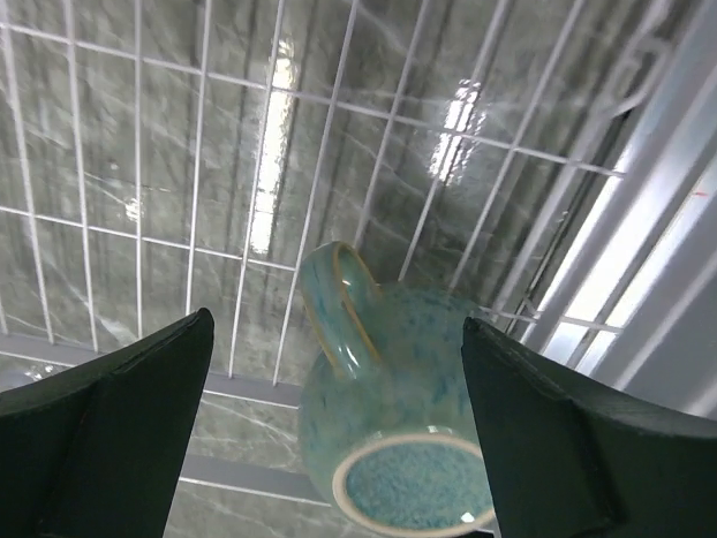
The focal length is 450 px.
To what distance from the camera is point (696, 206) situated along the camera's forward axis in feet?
0.819

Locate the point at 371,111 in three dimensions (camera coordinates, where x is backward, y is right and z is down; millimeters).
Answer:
(-230, 7, -80)

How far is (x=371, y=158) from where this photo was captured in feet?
0.797

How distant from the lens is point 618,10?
20.3cm

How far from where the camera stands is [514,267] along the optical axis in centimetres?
27.6

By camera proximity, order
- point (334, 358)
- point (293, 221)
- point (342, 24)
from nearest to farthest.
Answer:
point (334, 358)
point (342, 24)
point (293, 221)

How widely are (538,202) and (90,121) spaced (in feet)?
0.814

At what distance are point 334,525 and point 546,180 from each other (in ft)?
1.231

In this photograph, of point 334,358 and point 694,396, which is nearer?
point 334,358

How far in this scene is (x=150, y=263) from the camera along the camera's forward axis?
0.283 m

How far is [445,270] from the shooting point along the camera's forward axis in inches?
10.96

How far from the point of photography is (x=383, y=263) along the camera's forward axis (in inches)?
10.90

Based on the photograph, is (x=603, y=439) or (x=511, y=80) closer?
(x=603, y=439)

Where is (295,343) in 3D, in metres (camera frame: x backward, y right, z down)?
(-0.314, -0.044, 0.052)

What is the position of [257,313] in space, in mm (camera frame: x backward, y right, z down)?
(-301, -67, 30)

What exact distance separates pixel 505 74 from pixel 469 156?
4.3 cm

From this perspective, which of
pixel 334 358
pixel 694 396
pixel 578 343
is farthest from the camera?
pixel 694 396

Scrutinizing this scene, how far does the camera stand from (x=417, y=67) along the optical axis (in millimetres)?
218

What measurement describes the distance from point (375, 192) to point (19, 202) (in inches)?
8.34

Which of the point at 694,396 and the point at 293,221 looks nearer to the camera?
the point at 293,221

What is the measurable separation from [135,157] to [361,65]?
13.3 cm

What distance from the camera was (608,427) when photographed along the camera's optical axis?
0.211 feet

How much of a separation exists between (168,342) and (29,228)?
226 millimetres
